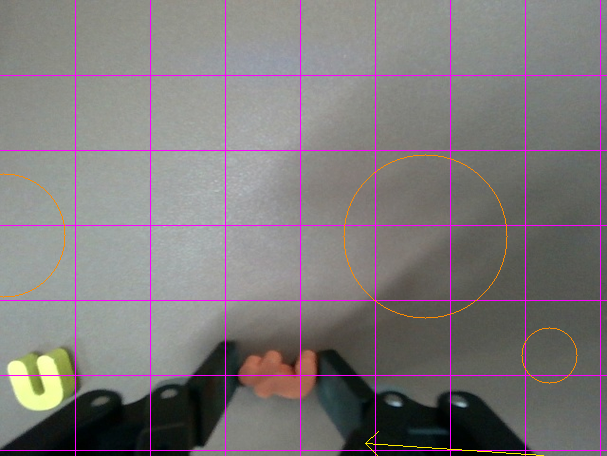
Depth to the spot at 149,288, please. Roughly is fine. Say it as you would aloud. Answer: One hundred fifty-five millimetres
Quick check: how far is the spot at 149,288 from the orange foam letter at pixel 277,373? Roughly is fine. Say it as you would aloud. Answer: Sixty-five millimetres
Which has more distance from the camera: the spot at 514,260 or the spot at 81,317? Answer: The spot at 81,317
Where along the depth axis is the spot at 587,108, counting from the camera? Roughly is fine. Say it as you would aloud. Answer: One hundred twenty-six millimetres
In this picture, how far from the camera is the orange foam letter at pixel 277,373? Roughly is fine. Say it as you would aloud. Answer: One hundred forty-four millimetres
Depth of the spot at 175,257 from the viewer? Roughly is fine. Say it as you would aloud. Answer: One hundred fifty-two millimetres
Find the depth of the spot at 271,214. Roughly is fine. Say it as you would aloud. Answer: One hundred forty-four millimetres
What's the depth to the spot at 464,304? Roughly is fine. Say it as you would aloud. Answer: One hundred thirty-nine millimetres
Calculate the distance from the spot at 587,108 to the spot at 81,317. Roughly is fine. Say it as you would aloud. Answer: Two hundred fifteen millimetres
